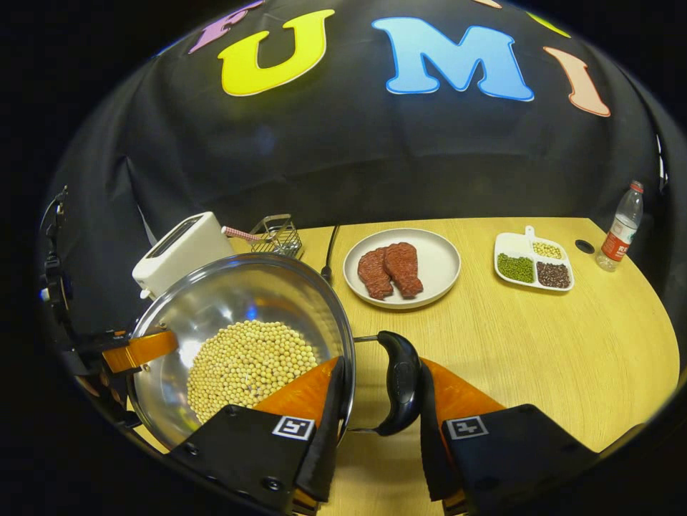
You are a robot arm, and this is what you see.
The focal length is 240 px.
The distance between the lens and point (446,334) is 28.2 centimetres.
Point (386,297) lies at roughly 36.3 centimetres from the camera.
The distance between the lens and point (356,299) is 38.0 centimetres.
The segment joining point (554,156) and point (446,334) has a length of 57.6 centimetres.
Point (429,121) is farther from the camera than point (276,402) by 31.6 centimetres.
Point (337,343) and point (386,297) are 21.5 centimetres apart.
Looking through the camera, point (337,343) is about 16.2 centimetres away.
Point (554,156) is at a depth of 34.0 centimetres.
